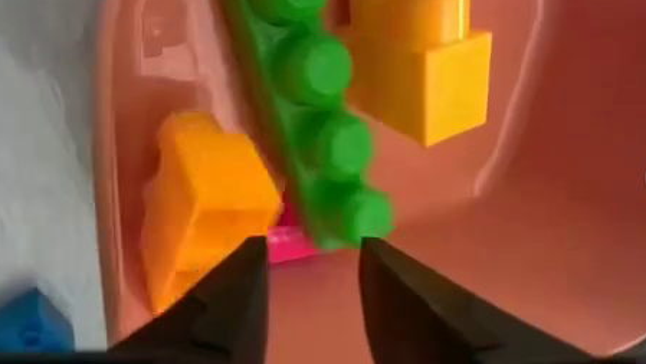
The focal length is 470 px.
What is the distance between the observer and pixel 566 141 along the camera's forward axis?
29.2 centimetres

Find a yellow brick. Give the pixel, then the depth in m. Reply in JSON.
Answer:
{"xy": [419, 56], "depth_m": 0.178}

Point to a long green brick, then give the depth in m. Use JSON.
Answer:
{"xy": [310, 91], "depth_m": 0.170}

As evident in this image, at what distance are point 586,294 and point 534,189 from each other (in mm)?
72

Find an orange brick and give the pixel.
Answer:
(203,200)

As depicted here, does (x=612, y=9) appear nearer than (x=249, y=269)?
No

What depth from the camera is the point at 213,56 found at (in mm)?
189

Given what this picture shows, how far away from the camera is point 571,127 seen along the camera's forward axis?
289mm

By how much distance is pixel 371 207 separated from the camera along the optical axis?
0.577 feet

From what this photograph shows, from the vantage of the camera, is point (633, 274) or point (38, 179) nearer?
point (38, 179)

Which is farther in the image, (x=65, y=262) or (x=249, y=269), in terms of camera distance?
(x=65, y=262)

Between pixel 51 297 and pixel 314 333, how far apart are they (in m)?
0.13

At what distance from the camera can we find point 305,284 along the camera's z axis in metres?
0.23

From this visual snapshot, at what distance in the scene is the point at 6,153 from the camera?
0.569 feet

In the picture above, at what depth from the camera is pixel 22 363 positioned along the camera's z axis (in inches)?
1.24

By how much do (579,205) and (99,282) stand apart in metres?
0.27

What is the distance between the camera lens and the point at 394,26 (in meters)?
0.18

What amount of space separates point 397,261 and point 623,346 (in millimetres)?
199

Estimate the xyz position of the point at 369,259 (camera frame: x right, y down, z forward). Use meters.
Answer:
(0.009, 0.017, 0.101)

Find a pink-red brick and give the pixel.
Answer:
[291, 239]

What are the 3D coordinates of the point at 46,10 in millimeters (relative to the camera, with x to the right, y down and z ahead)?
(-103, -64, 161)
